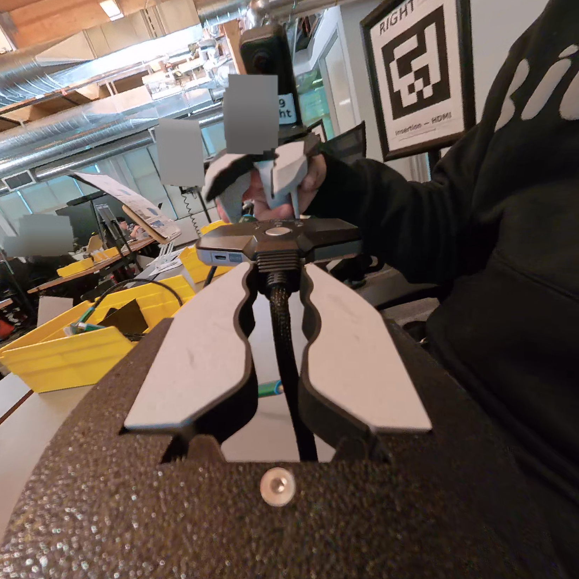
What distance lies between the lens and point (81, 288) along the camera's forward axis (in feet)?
10.38

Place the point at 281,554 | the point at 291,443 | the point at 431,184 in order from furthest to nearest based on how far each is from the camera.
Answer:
the point at 431,184, the point at 291,443, the point at 281,554

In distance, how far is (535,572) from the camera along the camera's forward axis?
0.144ft

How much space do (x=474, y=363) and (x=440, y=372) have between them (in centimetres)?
26.4

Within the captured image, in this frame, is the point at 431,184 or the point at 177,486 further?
the point at 431,184

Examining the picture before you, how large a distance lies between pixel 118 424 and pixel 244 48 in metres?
0.32

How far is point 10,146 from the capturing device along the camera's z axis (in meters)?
4.74

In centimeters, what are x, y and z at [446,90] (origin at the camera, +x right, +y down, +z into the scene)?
(31.3, -40.0, 58.5)

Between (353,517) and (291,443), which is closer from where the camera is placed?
(353,517)

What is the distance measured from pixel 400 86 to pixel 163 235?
105.3 cm

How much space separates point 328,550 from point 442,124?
76.8 cm

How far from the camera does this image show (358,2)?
3.29 metres

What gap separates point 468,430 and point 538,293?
0.23m

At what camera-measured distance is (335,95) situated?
172.16 inches

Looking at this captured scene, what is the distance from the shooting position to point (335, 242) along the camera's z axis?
0.16 meters

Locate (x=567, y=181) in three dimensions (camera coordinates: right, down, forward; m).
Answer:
(0.221, -0.086, 0.235)

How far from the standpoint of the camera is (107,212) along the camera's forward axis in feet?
8.21

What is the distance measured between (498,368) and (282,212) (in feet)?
0.81

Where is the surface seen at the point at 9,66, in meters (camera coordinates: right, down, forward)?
(-2.752, -2.184, 2.710)

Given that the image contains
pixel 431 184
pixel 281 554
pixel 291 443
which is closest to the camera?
pixel 281 554

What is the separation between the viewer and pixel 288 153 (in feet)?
0.82

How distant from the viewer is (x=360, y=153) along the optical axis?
1258 millimetres
